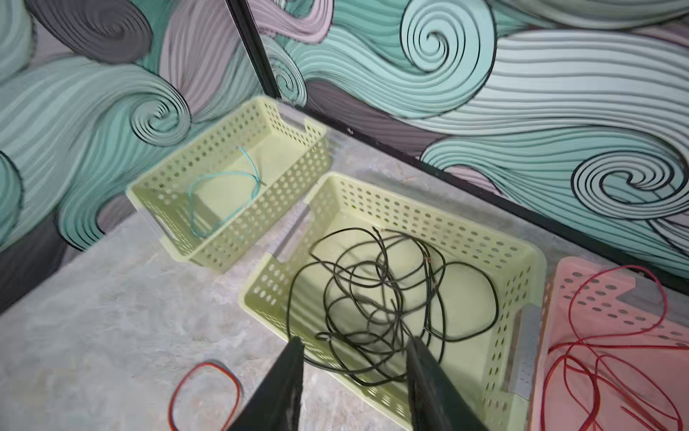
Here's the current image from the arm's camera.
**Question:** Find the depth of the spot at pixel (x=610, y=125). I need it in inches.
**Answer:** Roughly 11in from the viewpoint.

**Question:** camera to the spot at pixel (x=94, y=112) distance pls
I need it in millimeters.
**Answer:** Roughly 413mm from the viewpoint.

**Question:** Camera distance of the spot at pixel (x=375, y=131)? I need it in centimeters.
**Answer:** Roughly 52cm from the viewpoint.

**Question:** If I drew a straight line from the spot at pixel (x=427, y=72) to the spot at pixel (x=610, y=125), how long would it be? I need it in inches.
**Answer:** The distance is about 9in.

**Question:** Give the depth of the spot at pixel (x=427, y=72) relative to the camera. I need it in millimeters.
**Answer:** Estimated at 375mm.

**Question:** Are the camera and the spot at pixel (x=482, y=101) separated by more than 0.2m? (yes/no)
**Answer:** Yes

